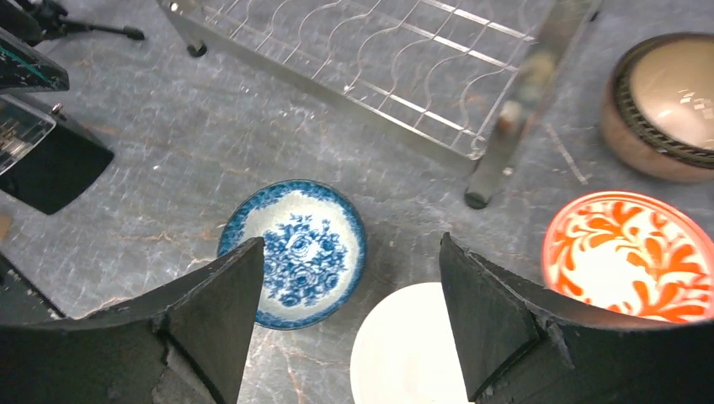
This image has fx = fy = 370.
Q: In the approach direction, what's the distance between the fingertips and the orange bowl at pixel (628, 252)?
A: About 69 mm, forward only.
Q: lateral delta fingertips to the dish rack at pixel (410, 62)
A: Maybe 63 mm right.
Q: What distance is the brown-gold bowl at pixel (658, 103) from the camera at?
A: It's roughly 322 mm from the lens.
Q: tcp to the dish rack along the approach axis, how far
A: Roughly 298 mm.
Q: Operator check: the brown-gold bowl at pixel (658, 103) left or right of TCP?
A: From what I can see, right.
